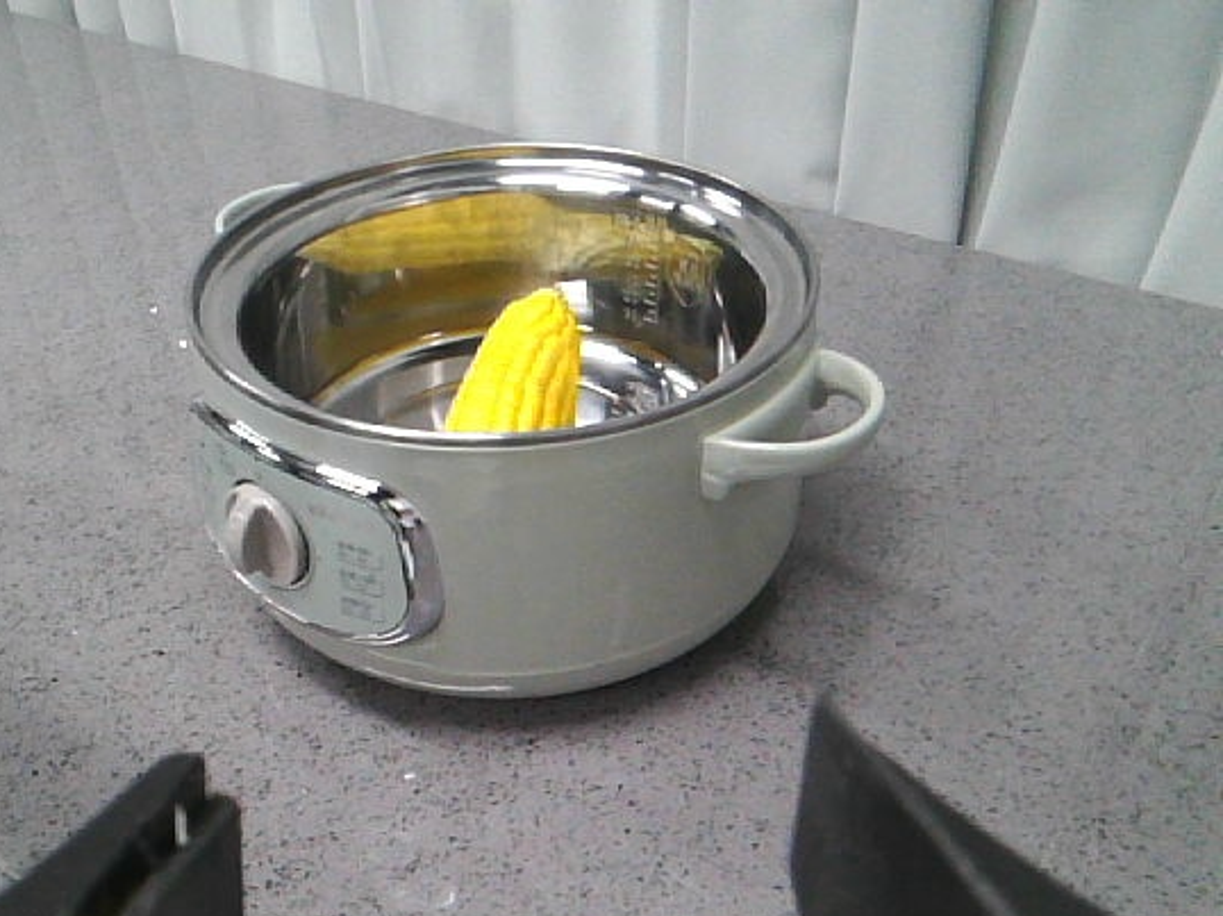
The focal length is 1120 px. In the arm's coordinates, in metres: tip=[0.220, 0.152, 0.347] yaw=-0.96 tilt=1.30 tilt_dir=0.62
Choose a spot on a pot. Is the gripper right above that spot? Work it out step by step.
Pot: at (564, 558)
Spot straight below the gripper: below the picture
Gap right in the picture: about 0.014 m
Gap up in the picture: about 0.214 m
Picture right, in the arm's axes = (cos(yaw), sin(yaw)) = (cos(-0.96), sin(-0.96)) = (0.574, -0.819)
Picture up, in the arm's axes = (-sin(yaw), cos(yaw)) = (0.819, 0.574)
Move = gap right * picture right + gap up * picture up = 0.014 * (0.574, -0.819) + 0.214 * (0.819, 0.574) = (0.183, 0.111) m
New position = tip + move = (0.220, 0.152) + (0.183, 0.111) = (0.403, 0.263) m
Length of the move = sqrt(0.183^2 + 0.111^2) = 0.214 m
Lined up (within 0.02 m)? 0.214 >= 0.02, so no
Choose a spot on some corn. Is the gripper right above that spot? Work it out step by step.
Corn: at (519, 387)
Spot straight below the gripper: below the picture
Gap right in the picture: about 0.002 m
Gap up in the picture: about 0.308 m
Picture right, in the arm's axes = (cos(yaw), sin(yaw)) = (cos(-0.96), sin(-0.96)) = (0.574, -0.819)
Picture up, in the arm's axes = (-sin(yaw), cos(yaw)) = (0.819, 0.574)
Move = gap right * picture right + gap up * picture up = 0.002 * (0.574, -0.819) + 0.308 * (0.819, 0.574) = (0.253, 0.175) m
New position = tip + move = (0.220, 0.152) + (0.253, 0.175) = (0.473, 0.327) m
Length of the move = sqrt(0.253^2 + 0.175^2) = 0.308 m
Lined up (within 0.02 m)? 0.308 >= 0.02, so no
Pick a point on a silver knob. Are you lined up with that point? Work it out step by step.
Silver knob: at (264, 544)
Spot straight below the gripper: below the picture
Gap right in the picture: about -0.089 m
Gap up in the picture: about 0.231 m
Picture right, in the arm's axes = (cos(yaw), sin(yaw)) = (cos(-0.96), sin(-0.96)) = (0.574, -0.819)
Picture up, in the arm's axes = (-sin(yaw), cos(yaw)) = (0.819, 0.574)
Move = gap right * picture right + gap up * picture up = -0.089 * (0.574, -0.819) + 0.231 * (0.819, 0.574) = (0.138, 0.205) m
New position = tip + move = (0.220, 0.152) + (0.138, 0.205) = (0.358, 0.357) m
Length of the move = sqrt(0.138^2 + 0.205^2) = 0.247 m
Lined up (within 0.02 m)? 0.247 >= 0.02, so no
